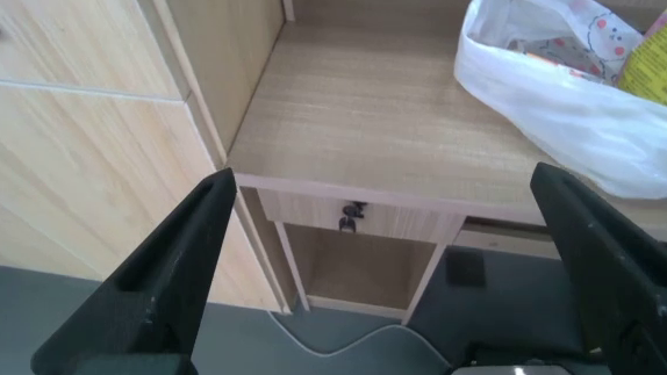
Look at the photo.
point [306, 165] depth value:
18.5 in
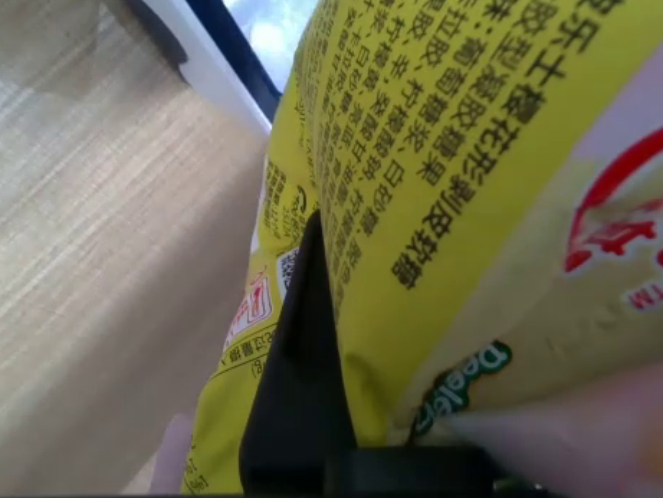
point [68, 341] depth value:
11.0 in
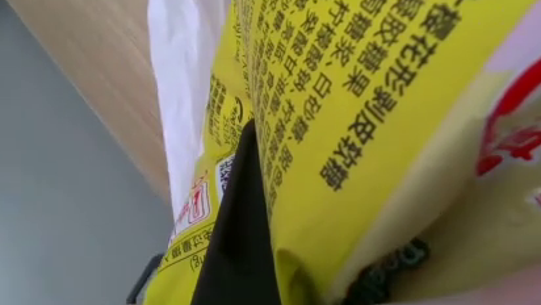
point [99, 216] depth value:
44.2 in
